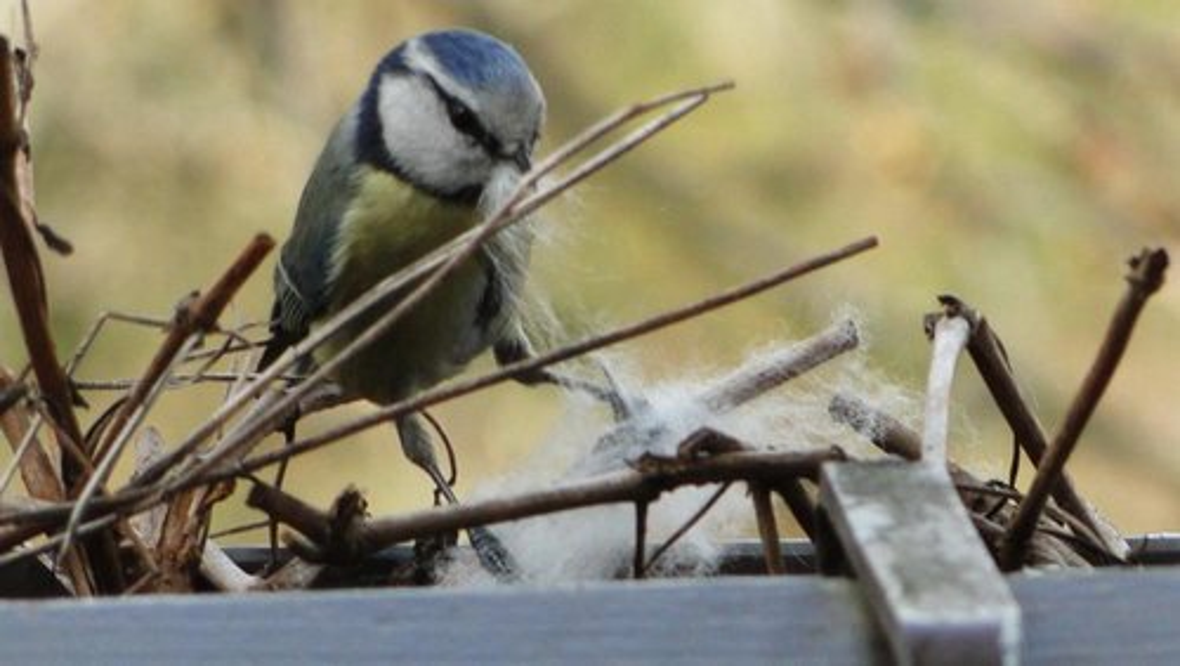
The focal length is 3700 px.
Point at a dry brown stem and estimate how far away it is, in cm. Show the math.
Position in the image: (560, 497)
Opposite edges: (253, 506), (838, 459)
Size in pixels = sqrt((838 - 253)^2 + (506 - 459)^2) = 587 px
Actual size: about 10.7 cm
Distance from the camera = focal length * actual size / size in pixels = 3700 * 10.7 / 587 = 67.4 cm
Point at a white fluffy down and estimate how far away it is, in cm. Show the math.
Position in the image: (676, 419)
Opposite edges: (444, 575), (879, 376)
Size in pixels = sqrt((879 - 444)^2 + (575 - 376)^2) = 478 px
Actual size: about 9.7 cm
Distance from the camera = focal length * actual size / size in pixels = 3700 * 9.7 / 478 = 75.1 cm
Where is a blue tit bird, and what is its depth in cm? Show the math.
Position in the image: (411, 211)
Opposite edges: (369, 400), (468, 31)
Size in pixels = sqrt((468 - 369)^2 + (400 - 31)^2) = 382 px
Actual size: about 9.8 cm
Distance from the camera = focal length * actual size / size in pixels = 3700 * 9.8 / 382 = 94.9 cm
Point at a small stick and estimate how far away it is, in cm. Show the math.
Position in the image: (539, 364)
Opposite edges: (178, 485), (872, 244)
Size in pixels = sqrt((872 - 178)^2 + (485 - 244)^2) = 735 px
Actual size: about 13.2 cm
Distance from the camera = focal length * actual size / size in pixels = 3700 * 13.2 / 735 = 66.4 cm
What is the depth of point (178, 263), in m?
1.29
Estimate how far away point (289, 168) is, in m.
1.30
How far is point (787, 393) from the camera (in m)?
0.76
